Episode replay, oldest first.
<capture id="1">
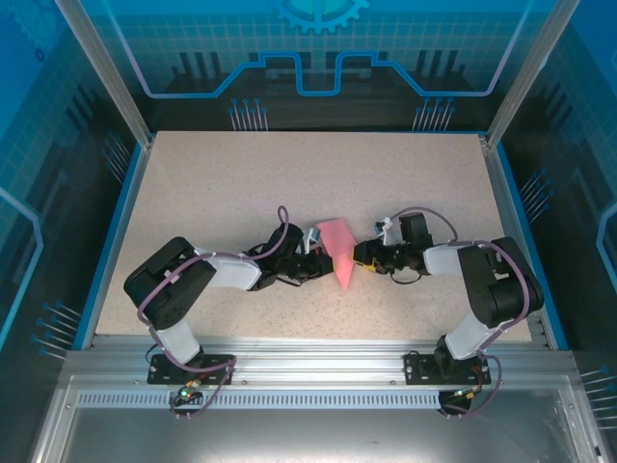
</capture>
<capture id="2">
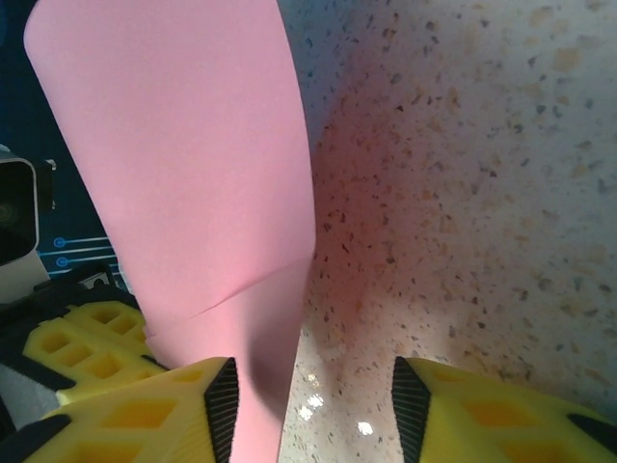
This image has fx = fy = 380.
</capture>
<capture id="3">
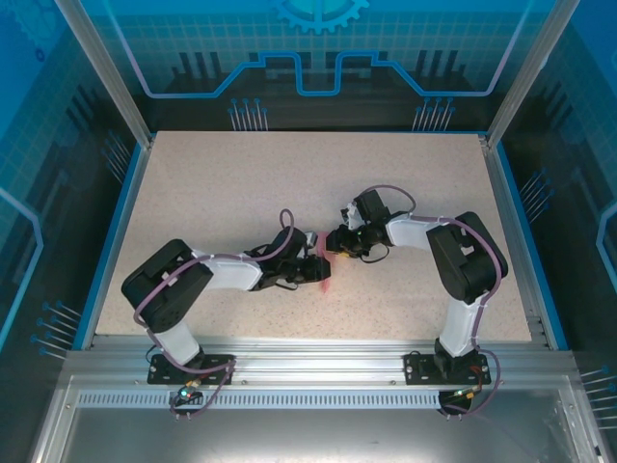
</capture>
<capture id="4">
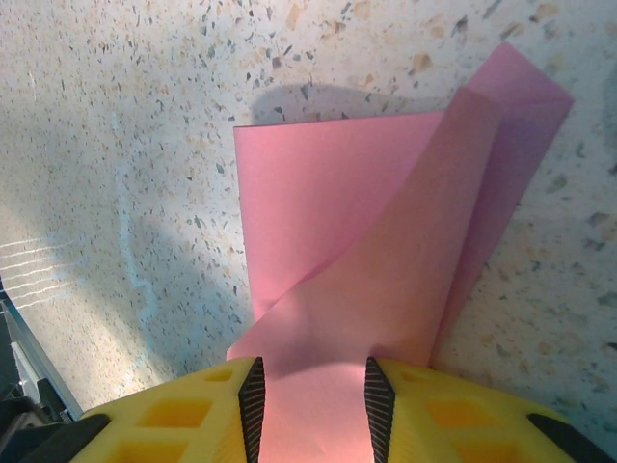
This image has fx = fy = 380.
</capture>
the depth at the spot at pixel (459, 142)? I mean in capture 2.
around 8.8cm
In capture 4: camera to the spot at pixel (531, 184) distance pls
around 6.5cm
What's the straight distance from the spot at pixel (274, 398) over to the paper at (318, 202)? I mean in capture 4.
around 6.4cm
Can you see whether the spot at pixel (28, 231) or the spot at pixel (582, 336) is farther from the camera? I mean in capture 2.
the spot at pixel (28, 231)
